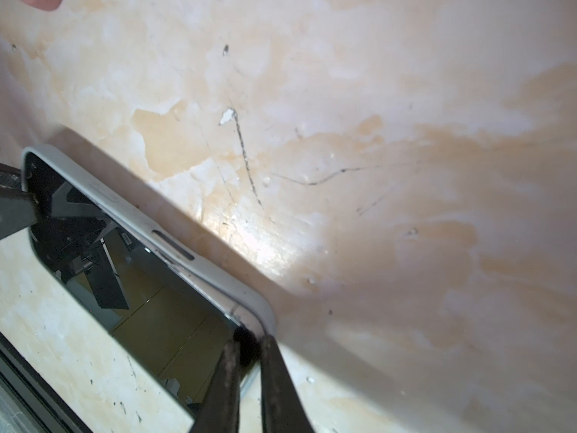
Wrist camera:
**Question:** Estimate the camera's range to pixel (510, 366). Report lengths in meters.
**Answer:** Pixel (510, 366) lies at roughly 0.085 meters from the camera.

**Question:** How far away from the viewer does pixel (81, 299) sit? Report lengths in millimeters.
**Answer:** Relative to the camera, pixel (81, 299) sits at a depth of 128 millimeters.

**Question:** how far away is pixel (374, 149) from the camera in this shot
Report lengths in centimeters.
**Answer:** In this image, the depth of pixel (374, 149) is roughly 8.1 centimeters.

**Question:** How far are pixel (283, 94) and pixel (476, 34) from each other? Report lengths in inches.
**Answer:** Taking depth into account, pixel (283, 94) and pixel (476, 34) are 2.0 inches apart.

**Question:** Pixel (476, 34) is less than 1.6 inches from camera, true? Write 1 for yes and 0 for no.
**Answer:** 0

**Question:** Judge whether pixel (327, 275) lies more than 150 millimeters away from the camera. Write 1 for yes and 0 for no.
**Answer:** 0

